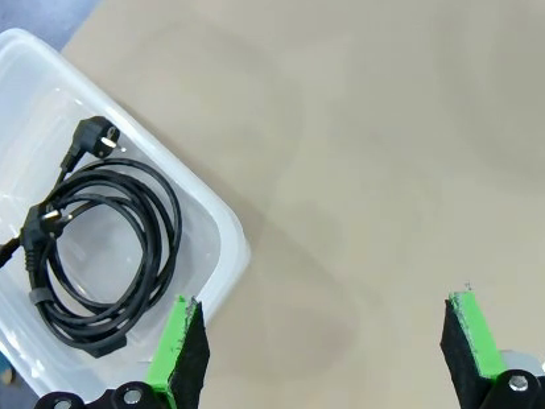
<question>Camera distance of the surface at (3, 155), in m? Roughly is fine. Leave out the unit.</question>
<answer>0.48</answer>
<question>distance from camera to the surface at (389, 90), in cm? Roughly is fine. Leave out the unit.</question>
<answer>42</answer>
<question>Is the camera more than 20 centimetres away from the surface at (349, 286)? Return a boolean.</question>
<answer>True</answer>
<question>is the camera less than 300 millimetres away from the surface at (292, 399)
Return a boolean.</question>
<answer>False</answer>
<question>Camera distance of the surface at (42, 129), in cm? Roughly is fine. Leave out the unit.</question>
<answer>48</answer>
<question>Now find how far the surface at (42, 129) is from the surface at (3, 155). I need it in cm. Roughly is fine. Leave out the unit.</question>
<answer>6</answer>
